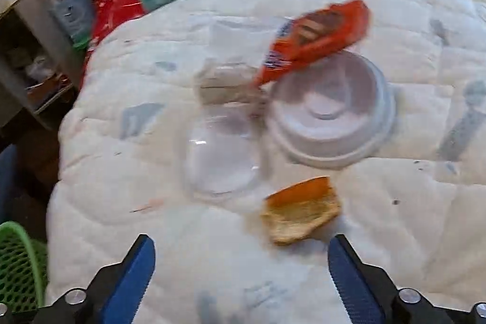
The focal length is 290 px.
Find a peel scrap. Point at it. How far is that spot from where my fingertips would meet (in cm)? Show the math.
Where the fingertips would meet: pixel (240, 244), depth ≈ 12.9 cm
Peel scrap: pixel (301, 211), depth ≈ 15.4 cm
Forward = object depth − fingertip depth = 15.4 − 12.9 = 2.5 cm
Right of the fingertips ≈ 3.3 cm
Down from the fingertips ≈ -1.1 cm
Straight-line distance = √(forward² + right² + down²) = √(2.5² + 3.3² + (-1.1)²) = 4.3 cm
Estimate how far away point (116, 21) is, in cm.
58.1
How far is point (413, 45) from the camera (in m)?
0.215
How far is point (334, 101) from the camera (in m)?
0.179
